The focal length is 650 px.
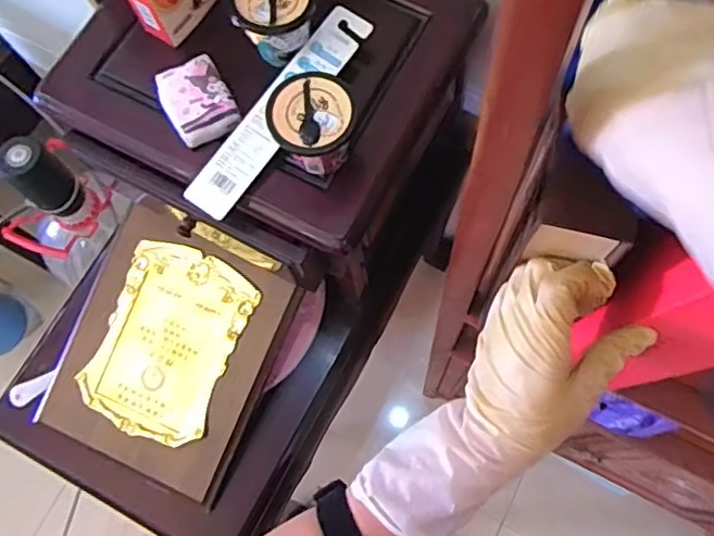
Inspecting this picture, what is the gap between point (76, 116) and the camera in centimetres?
63.8

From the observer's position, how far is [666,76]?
22.9 centimetres

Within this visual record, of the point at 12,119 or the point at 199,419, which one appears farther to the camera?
the point at 12,119

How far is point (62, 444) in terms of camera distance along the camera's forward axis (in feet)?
2.536

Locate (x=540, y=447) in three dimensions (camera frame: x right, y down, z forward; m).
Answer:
(0.104, 0.101, 0.361)

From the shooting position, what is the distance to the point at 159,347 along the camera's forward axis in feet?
2.482

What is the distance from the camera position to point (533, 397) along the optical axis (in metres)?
0.356

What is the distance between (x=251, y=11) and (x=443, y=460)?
0.403 m

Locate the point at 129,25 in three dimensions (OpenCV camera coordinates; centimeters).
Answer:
(-22.5, -24.1, 65.9)

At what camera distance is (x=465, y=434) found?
38.0 cm

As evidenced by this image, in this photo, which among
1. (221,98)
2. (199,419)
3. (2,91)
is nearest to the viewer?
(221,98)

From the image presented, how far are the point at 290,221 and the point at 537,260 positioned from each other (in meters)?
0.279

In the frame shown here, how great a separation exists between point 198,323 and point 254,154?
256 mm

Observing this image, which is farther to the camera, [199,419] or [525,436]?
[199,419]

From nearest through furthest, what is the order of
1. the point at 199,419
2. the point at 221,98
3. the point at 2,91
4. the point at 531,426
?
the point at 531,426 → the point at 221,98 → the point at 199,419 → the point at 2,91

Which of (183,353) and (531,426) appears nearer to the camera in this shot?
(531,426)

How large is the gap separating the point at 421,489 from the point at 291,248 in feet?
0.941

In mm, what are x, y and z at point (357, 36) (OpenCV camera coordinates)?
(0, -212, 595)

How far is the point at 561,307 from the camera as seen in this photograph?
343 millimetres

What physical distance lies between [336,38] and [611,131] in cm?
39.7

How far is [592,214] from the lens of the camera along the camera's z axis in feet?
1.031

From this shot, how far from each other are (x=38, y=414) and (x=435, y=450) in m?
0.573

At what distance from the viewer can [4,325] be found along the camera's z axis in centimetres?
142.7
